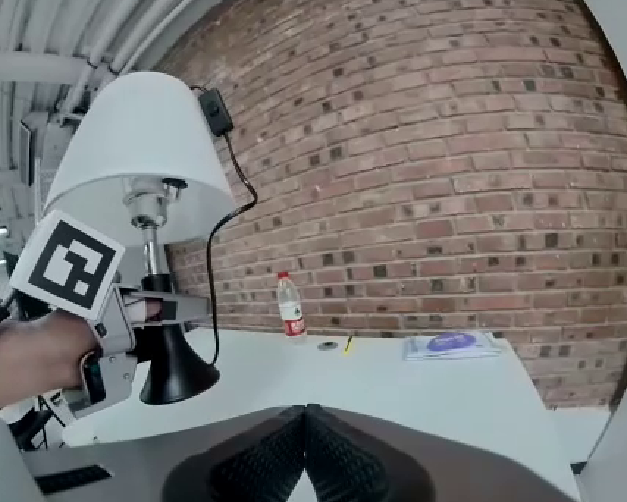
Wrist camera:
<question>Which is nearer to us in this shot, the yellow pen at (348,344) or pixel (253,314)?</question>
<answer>That would be the yellow pen at (348,344).</answer>
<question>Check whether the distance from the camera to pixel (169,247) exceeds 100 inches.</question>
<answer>No</answer>
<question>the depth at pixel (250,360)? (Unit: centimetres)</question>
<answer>The camera is 56 centimetres from pixel (250,360).</answer>
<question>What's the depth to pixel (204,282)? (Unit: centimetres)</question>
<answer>I'd say 110 centimetres.</answer>
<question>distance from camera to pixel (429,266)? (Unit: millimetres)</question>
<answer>It's 635 millimetres away.</answer>
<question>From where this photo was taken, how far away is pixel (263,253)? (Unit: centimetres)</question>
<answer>Looks like 90 centimetres.</answer>
